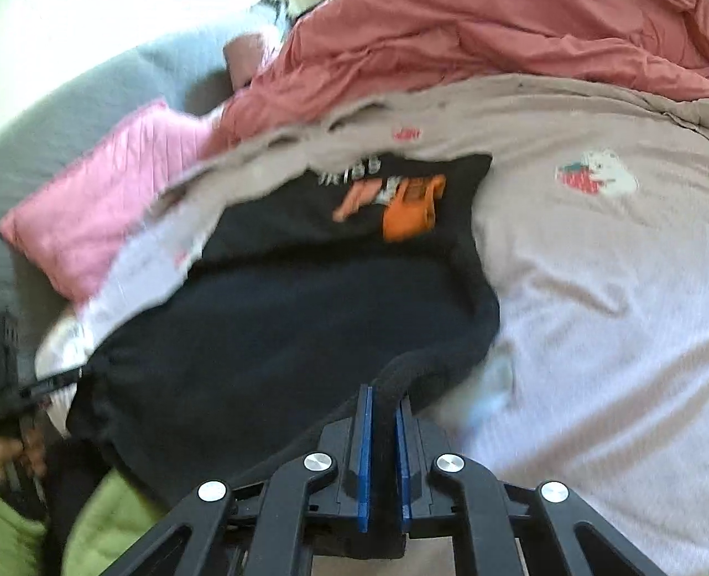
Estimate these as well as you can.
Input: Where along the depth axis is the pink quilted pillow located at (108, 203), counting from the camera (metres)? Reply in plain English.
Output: Looking through the camera, the pink quilted pillow located at (108, 203) is about 0.712 m away.
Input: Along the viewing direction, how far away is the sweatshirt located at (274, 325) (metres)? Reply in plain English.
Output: Looking through the camera, the sweatshirt located at (274, 325) is about 0.293 m away.
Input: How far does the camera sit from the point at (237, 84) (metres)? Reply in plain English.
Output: Looking through the camera, the point at (237, 84) is about 1.149 m away.
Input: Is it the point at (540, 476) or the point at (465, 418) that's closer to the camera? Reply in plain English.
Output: Of the point at (540, 476) and the point at (465, 418), the shallower in depth is the point at (540, 476).
